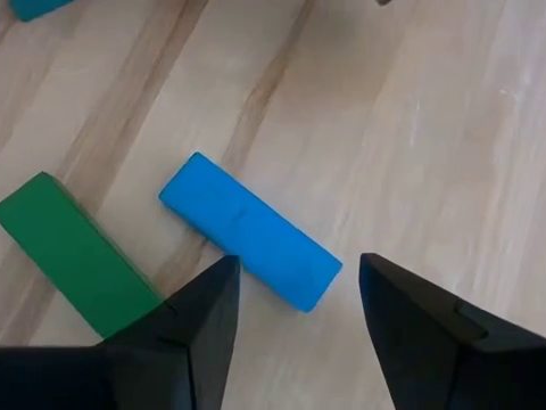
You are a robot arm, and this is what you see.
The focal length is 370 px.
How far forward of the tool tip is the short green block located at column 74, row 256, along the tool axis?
2.3 cm

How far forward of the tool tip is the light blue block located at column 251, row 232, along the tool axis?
3.5 cm

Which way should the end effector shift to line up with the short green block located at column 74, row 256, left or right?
left

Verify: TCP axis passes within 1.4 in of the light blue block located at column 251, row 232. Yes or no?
yes

